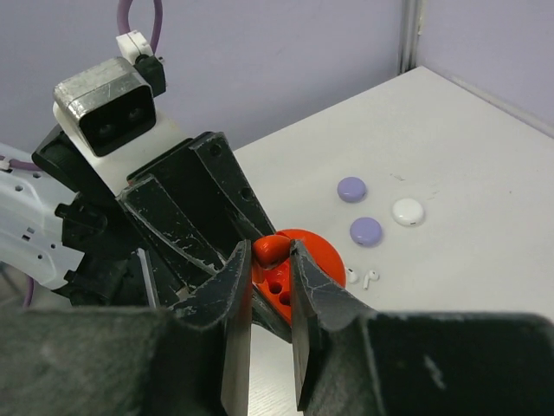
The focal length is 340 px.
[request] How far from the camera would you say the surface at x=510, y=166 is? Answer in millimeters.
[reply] 571 millimeters
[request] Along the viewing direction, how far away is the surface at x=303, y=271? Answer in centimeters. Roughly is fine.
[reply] 10 centimeters
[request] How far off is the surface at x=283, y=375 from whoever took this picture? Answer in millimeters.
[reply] 439 millimeters
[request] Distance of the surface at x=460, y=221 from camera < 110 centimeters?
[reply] yes
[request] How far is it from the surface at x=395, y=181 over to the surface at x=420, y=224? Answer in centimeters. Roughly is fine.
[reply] 10 centimeters
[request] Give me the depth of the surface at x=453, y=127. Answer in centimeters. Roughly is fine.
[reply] 66 centimeters
